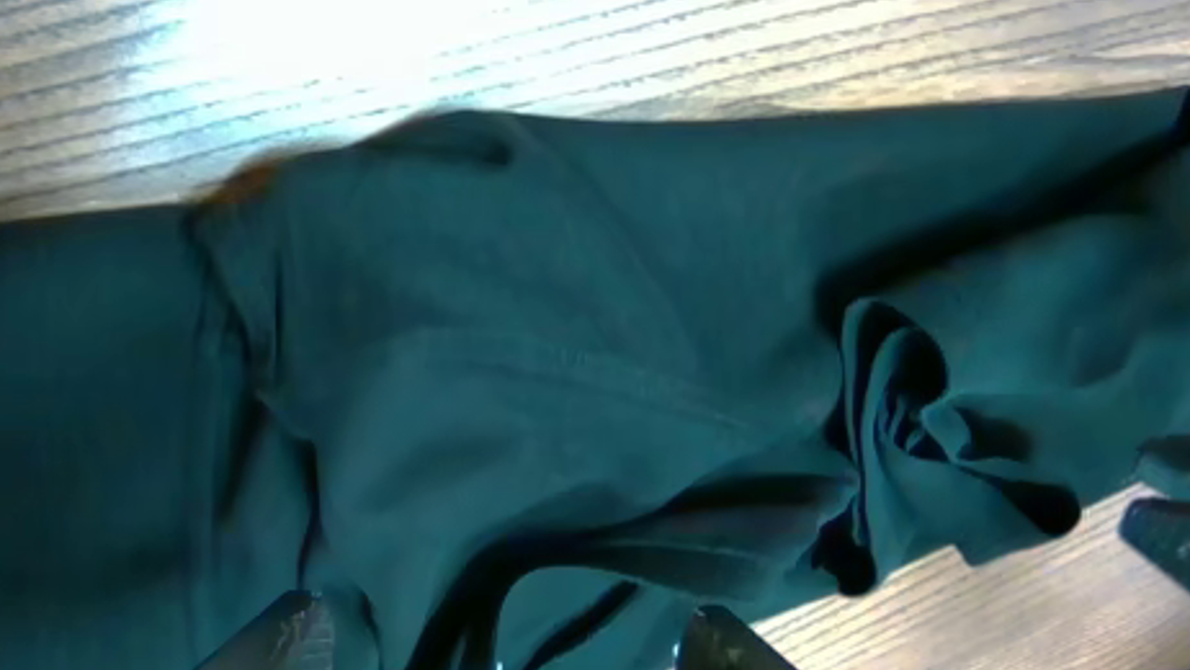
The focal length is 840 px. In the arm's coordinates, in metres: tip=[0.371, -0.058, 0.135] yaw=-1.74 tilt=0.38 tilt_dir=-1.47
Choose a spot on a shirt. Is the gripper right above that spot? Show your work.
Shirt: at (583, 390)
Where the gripper would land: (324, 306)
Gap right in the picture ≈ 0.069 m
Gap up in the picture ≈ -0.030 m
Picture right, in the arm's axes = (cos(yaw), sin(yaw)) = (cos(-1.74), sin(-1.74)) = (-0.168, -0.986)
Picture up, in the arm's axes = (-sin(yaw), cos(yaw)) = (0.986, -0.168)
Move = gap right * picture right + gap up * picture up = 0.069 * (-0.168, -0.986) + (-0.030) * (0.986, -0.168) = (-0.041, -0.063) m
Goal = tip + move = (0.371, -0.058) + (-0.041, -0.063) = (0.330, -0.121) m
Distance to move = sqrt((-0.041)^2 + (-0.063)^2) = 0.075 m
Lined up (within 0.02 m)? 0.075 >= 0.02, so no
